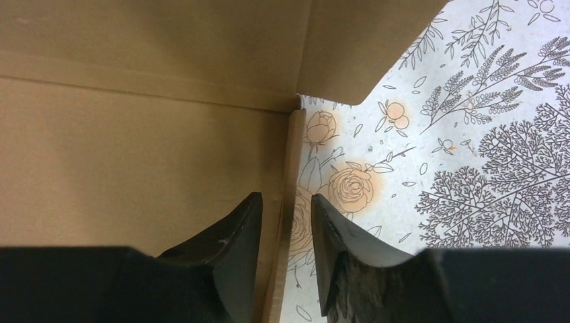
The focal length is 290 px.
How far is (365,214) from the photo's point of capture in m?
0.171

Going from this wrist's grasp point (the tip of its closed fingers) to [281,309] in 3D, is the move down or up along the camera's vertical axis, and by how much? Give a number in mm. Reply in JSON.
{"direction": "down", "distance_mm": 63}

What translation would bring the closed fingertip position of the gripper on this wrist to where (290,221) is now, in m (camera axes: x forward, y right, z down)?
(0.004, 0.002, 0.011)

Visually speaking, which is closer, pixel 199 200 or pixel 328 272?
pixel 328 272

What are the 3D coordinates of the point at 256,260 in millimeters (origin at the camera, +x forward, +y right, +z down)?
(123, -13, 40)

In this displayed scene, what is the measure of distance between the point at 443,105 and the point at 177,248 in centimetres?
16.1

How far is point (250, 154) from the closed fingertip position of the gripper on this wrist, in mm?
32

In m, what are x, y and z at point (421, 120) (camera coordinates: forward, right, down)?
(0.169, 0.078, -0.026)

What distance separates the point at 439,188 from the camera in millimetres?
171

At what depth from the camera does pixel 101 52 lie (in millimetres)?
122

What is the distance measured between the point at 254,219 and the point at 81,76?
0.115 meters

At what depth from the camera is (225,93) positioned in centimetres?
14.3

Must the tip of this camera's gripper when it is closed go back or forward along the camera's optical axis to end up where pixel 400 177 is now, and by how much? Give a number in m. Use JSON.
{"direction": "forward", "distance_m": 0.021}

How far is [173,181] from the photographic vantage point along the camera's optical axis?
161mm

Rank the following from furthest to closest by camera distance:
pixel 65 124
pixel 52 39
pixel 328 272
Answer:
pixel 65 124 > pixel 52 39 > pixel 328 272

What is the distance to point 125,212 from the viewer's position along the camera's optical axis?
0.533 feet

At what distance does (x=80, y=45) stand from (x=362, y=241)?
0.443 ft

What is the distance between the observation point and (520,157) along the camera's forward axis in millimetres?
171

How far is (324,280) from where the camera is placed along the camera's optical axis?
0.098m

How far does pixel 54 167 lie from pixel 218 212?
0.309 feet

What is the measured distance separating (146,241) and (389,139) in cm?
15.1

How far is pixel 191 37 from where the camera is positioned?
0.102m

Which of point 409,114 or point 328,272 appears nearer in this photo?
point 328,272

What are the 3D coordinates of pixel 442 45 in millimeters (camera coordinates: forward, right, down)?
(167, 90, -69)

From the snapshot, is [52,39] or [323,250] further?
[52,39]

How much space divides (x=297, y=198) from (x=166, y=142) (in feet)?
0.260

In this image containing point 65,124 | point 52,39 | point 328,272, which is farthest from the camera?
point 65,124
